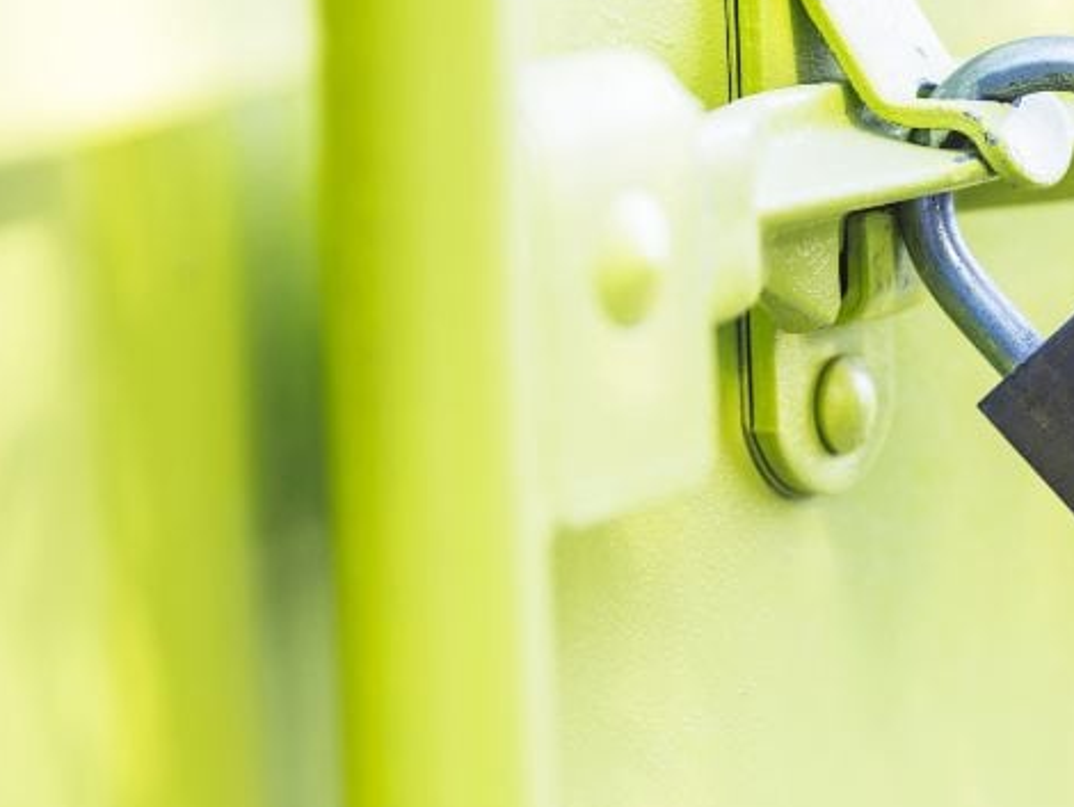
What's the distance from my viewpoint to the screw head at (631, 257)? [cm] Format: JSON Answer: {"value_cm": 60.3}
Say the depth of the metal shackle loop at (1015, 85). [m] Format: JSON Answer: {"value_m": 0.690}
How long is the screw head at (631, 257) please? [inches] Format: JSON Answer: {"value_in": 0.8}
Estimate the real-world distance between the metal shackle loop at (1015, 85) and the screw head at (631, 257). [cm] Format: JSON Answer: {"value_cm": 11.0}
